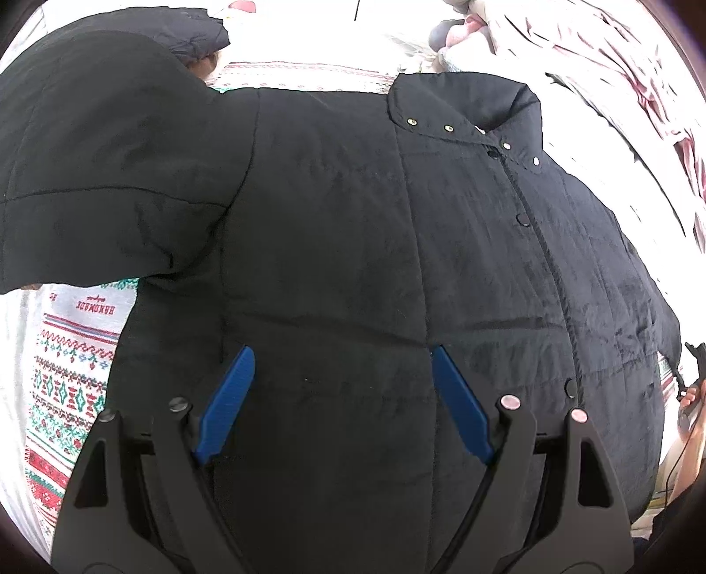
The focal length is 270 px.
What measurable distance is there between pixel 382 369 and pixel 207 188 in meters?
0.149

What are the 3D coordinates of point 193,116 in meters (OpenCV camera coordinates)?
(-0.111, -0.123, 0.152)

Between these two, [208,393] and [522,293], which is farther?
[522,293]

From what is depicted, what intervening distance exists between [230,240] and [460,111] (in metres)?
0.362

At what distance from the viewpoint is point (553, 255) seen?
0.199 m

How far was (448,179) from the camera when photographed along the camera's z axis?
0.721ft

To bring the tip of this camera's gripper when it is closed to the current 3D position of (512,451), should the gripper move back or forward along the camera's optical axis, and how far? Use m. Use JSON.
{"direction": "back", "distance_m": 0.081}

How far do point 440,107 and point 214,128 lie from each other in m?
0.259

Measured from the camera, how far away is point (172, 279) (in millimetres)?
134

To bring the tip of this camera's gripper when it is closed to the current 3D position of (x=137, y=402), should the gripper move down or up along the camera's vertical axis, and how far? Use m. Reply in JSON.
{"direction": "down", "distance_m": 0.029}

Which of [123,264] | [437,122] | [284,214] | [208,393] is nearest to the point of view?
[208,393]

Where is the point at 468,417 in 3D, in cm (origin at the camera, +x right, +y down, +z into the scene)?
(4.0, 4.3, 7.3)

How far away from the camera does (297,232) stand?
0.542 ft

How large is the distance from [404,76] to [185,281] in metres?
0.385

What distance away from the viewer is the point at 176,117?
0.449 feet

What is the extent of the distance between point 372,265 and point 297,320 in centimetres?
5.9

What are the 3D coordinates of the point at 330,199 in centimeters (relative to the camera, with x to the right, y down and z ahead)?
(-0.9, -5.8, 18.4)

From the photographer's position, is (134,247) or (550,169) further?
(550,169)

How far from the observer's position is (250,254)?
0.151 m

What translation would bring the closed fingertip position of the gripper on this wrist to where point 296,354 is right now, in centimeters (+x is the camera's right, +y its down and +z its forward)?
(-2.3, 0.2, 0.2)

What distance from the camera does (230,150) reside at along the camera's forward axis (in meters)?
0.170

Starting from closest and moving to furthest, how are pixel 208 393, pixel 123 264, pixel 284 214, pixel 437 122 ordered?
pixel 208 393 → pixel 123 264 → pixel 284 214 → pixel 437 122

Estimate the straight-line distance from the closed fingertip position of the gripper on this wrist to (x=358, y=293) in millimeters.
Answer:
39

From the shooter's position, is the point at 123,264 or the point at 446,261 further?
the point at 446,261

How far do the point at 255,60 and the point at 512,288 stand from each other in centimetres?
50.6

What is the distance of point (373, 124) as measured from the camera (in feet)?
0.785

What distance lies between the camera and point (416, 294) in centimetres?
16.4
